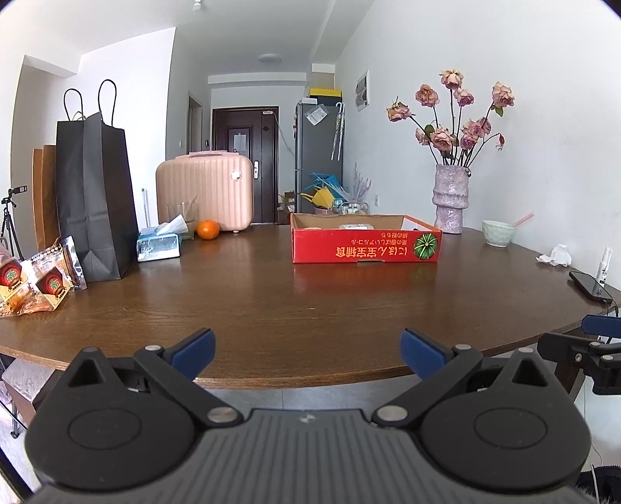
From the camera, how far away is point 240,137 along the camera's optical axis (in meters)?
4.601

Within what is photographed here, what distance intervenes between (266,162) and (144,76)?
272.6 centimetres

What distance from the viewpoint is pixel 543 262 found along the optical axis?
58.4cm

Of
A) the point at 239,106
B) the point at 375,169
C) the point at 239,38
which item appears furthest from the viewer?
the point at 239,106

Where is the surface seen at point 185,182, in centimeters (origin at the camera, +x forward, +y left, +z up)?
(77.1, 35.7, 22.4)

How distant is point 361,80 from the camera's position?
2.294 metres

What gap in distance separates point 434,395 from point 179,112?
3658 millimetres

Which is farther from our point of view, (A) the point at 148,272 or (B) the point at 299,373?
(A) the point at 148,272

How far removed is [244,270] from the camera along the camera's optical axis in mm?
530

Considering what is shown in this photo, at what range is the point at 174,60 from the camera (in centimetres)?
237.9

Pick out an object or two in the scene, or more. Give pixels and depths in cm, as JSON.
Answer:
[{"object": "green bowl", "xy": [499, 233], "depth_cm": 72.6}, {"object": "red cardboard tray", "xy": [367, 245], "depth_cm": 57.0}, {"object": "wooden table", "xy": [252, 302], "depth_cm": 40.1}]

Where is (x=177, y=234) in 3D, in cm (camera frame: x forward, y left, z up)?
(63.7, 30.8, 5.7)

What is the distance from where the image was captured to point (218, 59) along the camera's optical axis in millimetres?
3257

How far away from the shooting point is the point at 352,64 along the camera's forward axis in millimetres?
2566

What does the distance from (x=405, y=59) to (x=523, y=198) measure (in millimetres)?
1291

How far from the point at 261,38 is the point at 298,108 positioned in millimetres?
1068

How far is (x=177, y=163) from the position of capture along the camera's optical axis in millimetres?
751

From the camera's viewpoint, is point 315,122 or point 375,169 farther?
point 315,122
